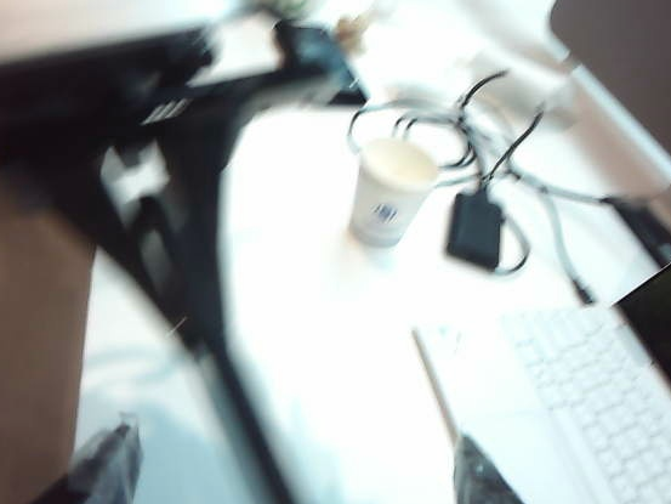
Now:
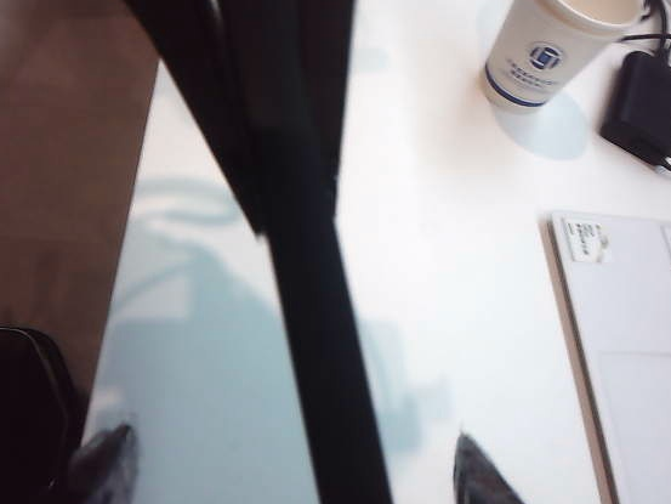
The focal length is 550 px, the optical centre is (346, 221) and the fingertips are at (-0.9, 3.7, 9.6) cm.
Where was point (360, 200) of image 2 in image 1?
[267, 335]
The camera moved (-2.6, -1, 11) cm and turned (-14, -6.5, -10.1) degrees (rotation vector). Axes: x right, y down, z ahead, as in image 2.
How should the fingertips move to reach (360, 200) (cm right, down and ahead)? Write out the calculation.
In image 1: (267, 335)
Lens distortion: small
Without the rotation = (267, 335) rotated by (14, 6.5, 10.1) degrees = (324, 189)
Disparity in x = 324 - 360 = -36 px
Pixels from centre = 324 - 346 = -22 px
Depth = (focal length * move right - pixels from centre * move ahead) / disparity = (550 * (-2.6) - (-22) * 11) / (-36) = (-1430 - (-242)) / (-36) = -1188 / (-36) = 33.0 cm
Right of the camera = (x - centre x) * depth / focal length = (360 - 346) * 33.0 / 550 = 0.8 cm
Down from the camera = (y - centre y) * depth / focal length = (200 - 221) * 33.0 / 550 = -1.3 cm
From the fingertips = (right, down, depth) - fingertips = (0.8, -1.3, 33.0) - (-0.9, 3.7, 9.6) = (1.7, -5.0, 23.4) cm
Between the fingers? no
